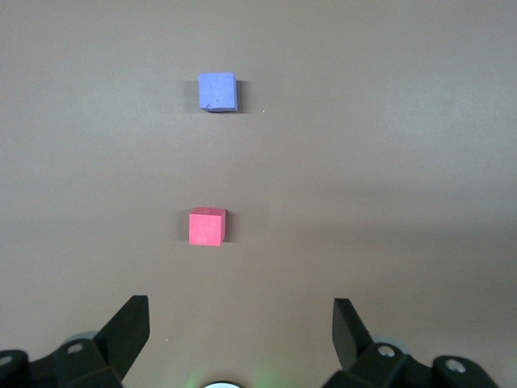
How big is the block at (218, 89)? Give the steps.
Physical size ~ 6.5 cm
Endpoints: (218, 73), (218, 111)
Size in the image = 111 - 73 = 38 px
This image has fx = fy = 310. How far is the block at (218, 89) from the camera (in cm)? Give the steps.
Distance from the camera = focal length * physical size / size in the image = 310 * 6.5 / 38 = 53.0 cm
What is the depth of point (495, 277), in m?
0.65
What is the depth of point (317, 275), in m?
0.66
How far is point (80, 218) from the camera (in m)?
0.64
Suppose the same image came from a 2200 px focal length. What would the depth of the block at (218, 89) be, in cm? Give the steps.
Distance from the camera = focal length * physical size / size in the image = 2200 * 6.5 / 38 = 376.3 cm
